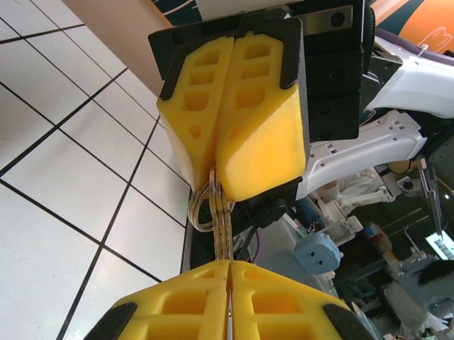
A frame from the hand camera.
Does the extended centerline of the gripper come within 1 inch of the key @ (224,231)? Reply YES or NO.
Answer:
YES
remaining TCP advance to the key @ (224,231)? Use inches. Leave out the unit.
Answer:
0.3
